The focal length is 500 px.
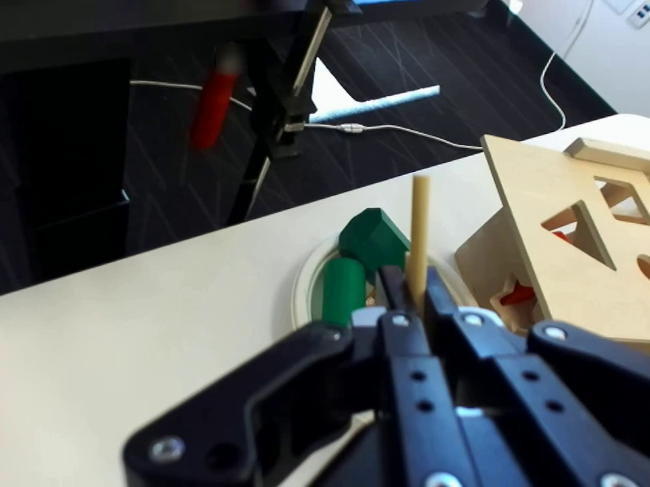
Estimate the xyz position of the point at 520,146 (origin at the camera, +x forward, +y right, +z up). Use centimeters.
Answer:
(31.0, 12.1, 6.0)

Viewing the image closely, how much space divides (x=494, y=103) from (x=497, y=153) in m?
2.082

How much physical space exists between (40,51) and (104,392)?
167 millimetres

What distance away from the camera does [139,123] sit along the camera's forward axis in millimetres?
1394

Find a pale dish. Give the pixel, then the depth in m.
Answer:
(302, 291), 0.327 m

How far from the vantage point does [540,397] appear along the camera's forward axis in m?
0.092

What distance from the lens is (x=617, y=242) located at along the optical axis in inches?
11.56

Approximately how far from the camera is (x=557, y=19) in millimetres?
2511

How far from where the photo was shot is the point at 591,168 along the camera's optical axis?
12.80 inches

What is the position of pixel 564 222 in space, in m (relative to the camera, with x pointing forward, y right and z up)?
(0.309, 0.147, 0.013)

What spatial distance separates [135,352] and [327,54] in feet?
5.977

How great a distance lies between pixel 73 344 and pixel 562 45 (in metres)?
2.816

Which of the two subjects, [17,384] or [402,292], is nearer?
[402,292]

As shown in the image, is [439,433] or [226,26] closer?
[439,433]

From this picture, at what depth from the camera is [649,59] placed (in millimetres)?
2240

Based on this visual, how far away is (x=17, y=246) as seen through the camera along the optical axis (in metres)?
1.073

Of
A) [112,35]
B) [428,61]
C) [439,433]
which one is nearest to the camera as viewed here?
[439,433]

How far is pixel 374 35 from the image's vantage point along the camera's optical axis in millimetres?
2124
